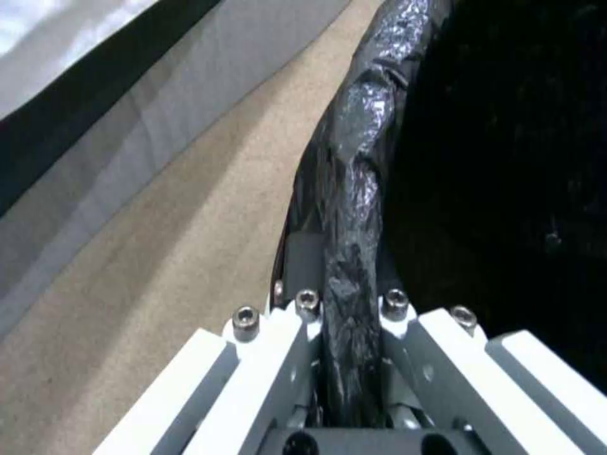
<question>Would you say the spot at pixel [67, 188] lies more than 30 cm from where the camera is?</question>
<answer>Yes.</answer>
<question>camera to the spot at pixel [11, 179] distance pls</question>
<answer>Approximately 27.7 cm.</answer>
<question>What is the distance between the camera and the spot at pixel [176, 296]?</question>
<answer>About 46.9 cm.</answer>
